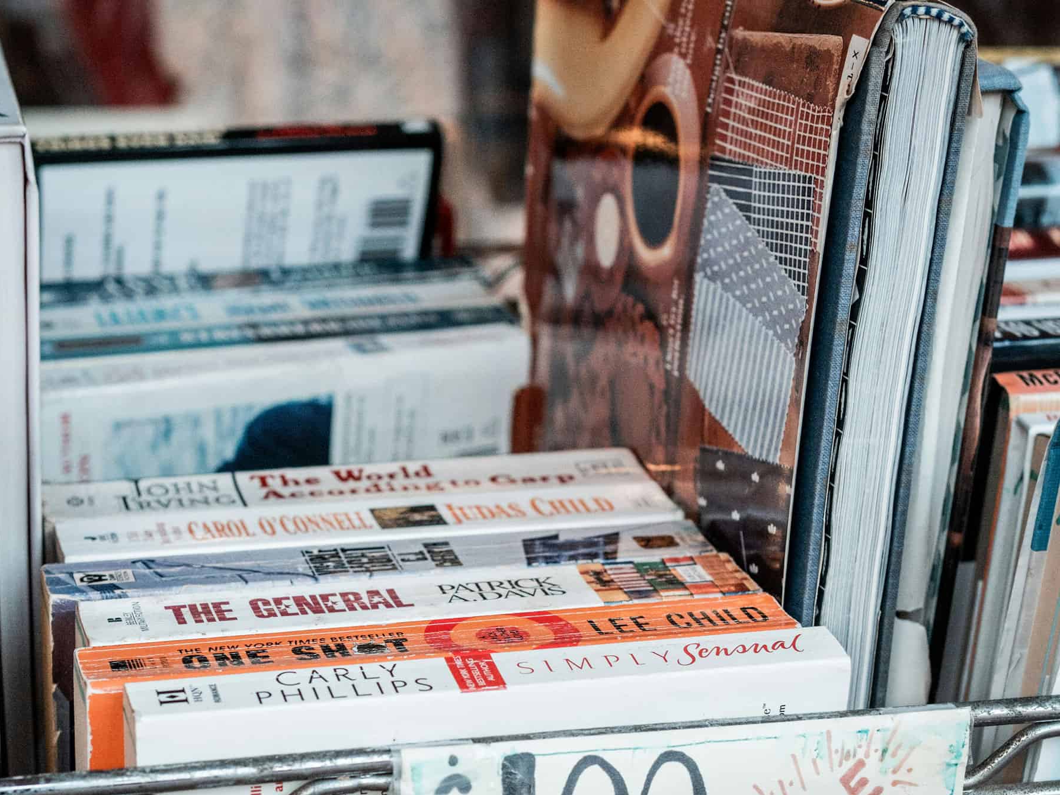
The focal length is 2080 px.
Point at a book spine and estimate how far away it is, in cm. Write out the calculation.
Position in the image: (487, 696)
Endpoints: (128, 720), (846, 667)
Size in the image = sqrt((846 - 128)^2 + (720 - 667)^2) = 720 px
Real size: about 17.3 cm
Distance from the camera = focal length * real size / size in the image = 2080 * 17.3 / 720 = 50.0 cm
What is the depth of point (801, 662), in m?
0.511
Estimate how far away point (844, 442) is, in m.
0.525
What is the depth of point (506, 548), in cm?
56.9
